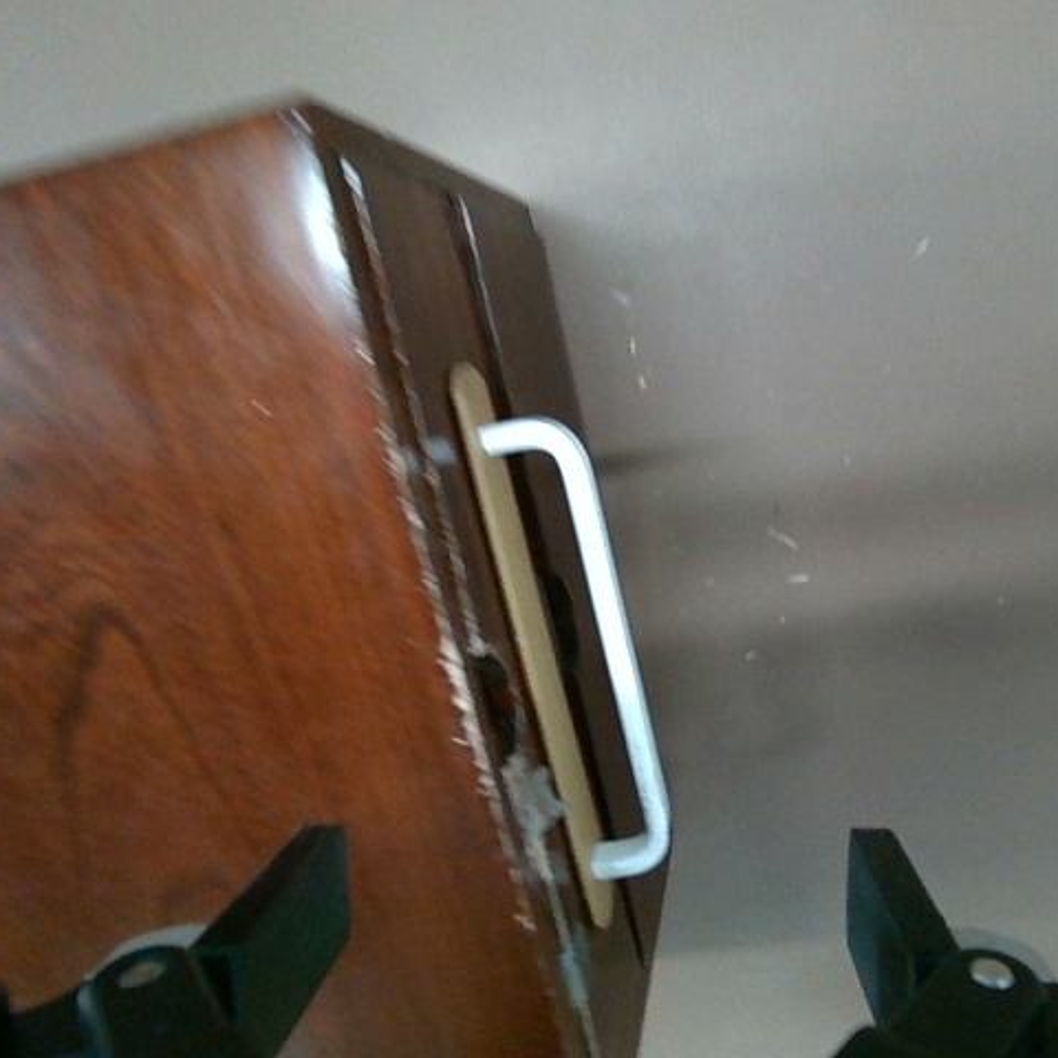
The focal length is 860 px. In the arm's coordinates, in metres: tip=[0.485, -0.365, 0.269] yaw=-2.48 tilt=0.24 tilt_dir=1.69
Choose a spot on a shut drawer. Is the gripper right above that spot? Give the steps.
Shut drawer: at (516, 640)
Spot straight below the gripper: (697, 503)
Error right in the picture ~ -0.046 m
Error up in the picture ~ -0.004 m
Picture right, in the arm's axes = (cos(yaw), sin(yaw)) = (cos(-2.48), sin(-2.48)) = (-0.789, -0.614)
Picture up, in the arm's axes = (-sin(yaw), cos(yaw)) = (0.614, -0.789)
Move = error right * picture right + error up * picture up = -0.046 * (-0.789, -0.614) + (-0.004) * (0.614, -0.789) = (0.034, 0.031) m
Goal = tip + move = (0.485, -0.365) + (0.034, 0.031) = (0.519, -0.334) m
Distance to move = sqrt(0.034**2 + 0.031**2) = 0.046 m
Lined up (within 0.02 m)? 0.046 >= 0.02, so no
